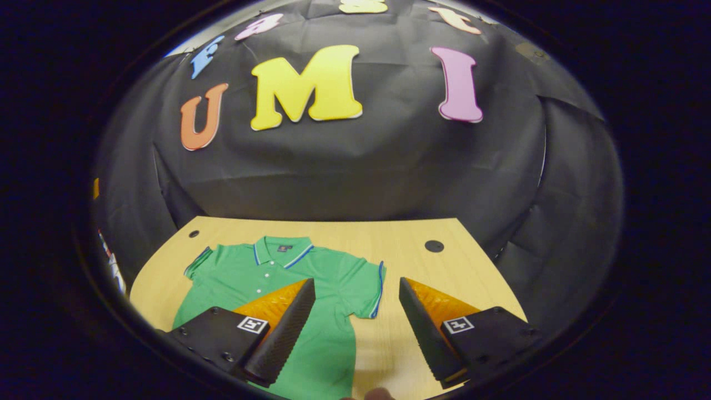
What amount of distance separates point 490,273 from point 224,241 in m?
0.78

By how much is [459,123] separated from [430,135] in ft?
0.36

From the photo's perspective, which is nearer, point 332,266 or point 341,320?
point 341,320

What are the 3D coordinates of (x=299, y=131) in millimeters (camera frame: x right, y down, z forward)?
(-163, -236, 450)

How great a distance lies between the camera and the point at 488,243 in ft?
1.96

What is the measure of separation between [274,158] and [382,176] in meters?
0.34

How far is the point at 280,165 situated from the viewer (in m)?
0.50

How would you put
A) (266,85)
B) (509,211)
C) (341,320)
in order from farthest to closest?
(509,211), (266,85), (341,320)

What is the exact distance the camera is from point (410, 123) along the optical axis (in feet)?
1.39

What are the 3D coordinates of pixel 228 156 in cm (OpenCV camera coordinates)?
(-44.7, -18.9, 48.6)

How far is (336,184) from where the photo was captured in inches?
20.76

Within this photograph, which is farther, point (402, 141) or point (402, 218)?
point (402, 218)

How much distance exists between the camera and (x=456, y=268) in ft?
1.15

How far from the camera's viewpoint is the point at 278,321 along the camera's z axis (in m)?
0.07

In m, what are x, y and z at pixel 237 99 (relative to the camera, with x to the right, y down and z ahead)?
(-0.402, -0.404, 0.395)

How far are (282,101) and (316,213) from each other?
0.42m

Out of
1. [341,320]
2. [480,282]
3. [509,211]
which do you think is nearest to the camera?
[341,320]

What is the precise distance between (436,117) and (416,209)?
33.6 cm

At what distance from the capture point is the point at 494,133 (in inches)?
15.56

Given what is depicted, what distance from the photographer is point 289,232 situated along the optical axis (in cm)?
53.0

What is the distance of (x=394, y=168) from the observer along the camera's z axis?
493 millimetres

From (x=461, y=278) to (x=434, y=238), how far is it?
17.4cm

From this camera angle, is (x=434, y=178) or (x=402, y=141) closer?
(x=402, y=141)
